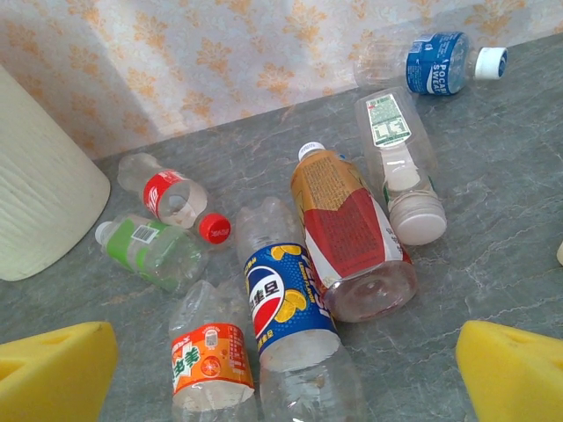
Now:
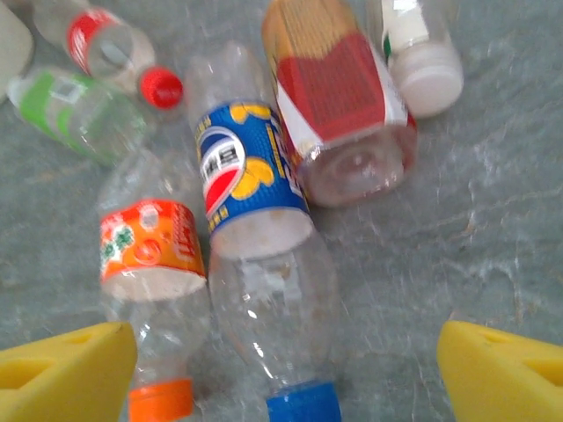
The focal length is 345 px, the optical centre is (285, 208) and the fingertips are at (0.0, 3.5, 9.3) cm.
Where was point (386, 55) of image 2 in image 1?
[386, 201]
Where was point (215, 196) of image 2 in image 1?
[263, 321]
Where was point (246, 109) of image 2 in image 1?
[283, 249]
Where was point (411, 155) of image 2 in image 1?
[412, 279]
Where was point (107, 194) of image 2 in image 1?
[177, 319]
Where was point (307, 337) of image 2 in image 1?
out of view
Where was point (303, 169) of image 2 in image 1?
[328, 295]
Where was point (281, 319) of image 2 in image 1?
out of view
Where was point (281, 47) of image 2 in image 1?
[306, 200]
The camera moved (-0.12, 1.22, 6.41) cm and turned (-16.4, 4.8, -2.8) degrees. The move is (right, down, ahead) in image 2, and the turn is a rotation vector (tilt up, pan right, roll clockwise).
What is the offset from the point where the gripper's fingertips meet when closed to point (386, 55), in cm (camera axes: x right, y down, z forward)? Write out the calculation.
In image 1: (386, 201)
Lens distortion: small
Corrected for the turn = (386, 201) rotated by (16.4, -4.8, 2.8) degrees = (362, 105)
Shift in y = 105 − 55 = 50 px
Pixels from centre = 105 − 208 = -103 px
Depth = (focal length × move down − pixels from centre × move ahead) ÷ shift = (345 × 1.22 − (-103) × 6.41) ÷ 50 = (420.9 − (-660.23)) ÷ 50 = 1081.13 ÷ 50 = 21.6 cm
Right of the camera = (x − centre x) × depth ÷ focal length = (386 − 285) × 21.6 ÷ 345 = 6.3 cm
Down from the camera = (y − centre y) × depth ÷ focal length = (55 − 208) × 21.6 ÷ 345 = -9.6 cm
From the fingertips = (right, down, depth) − fingertips = (6.3, -9.6, 21.6) − (0.0, 3.5, 9.3) = (6.3, -13.1, 12.3) cm
Between the fingers? no
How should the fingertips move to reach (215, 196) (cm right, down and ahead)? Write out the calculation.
In image 1: (263, 321)
Lens distortion: small
Corrected for the turn = (263, 321) rotated by (16.4, -4.8, 2.8) degrees = (232, 217)
Shift in y = 217 − 196 = 21 px
Pixels from centre = 217 − 208 = 9 px
Depth = (focal length × move down − pixels from centre × move ahead) ÷ shift = (345 × 1.22 − 9 × 6.41) ÷ 21 = (420.9 − 57.69) ÷ 21 = 363.21 ÷ 21 = 17.3 cm
Right of the camera = (x − centre x) × depth ÷ focal length = (215 − 285) × 17.3 ÷ 345 = -3.5 cm
Down from the camera = (y − centre y) × depth ÷ focal length = (196 − 208) × 17.3 ÷ 345 = -0.6 cm
From the fingertips = (right, down, depth) − fingertips = (-3.5, -0.6, 17.3) − (0.0, 3.5, 9.3) = (-3.5, -4.1, 8.0) cm
Between the fingers? no
